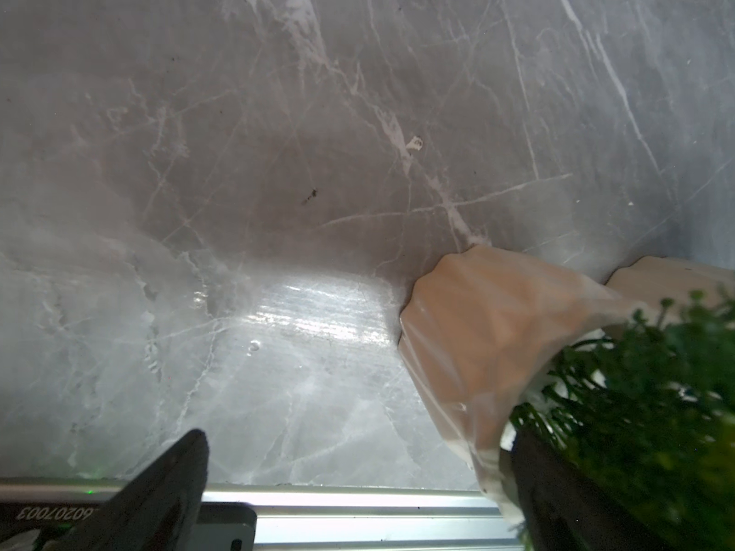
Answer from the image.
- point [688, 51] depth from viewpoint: 0.162 metres
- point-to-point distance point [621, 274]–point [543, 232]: 0.061 metres
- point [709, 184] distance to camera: 0.189 metres
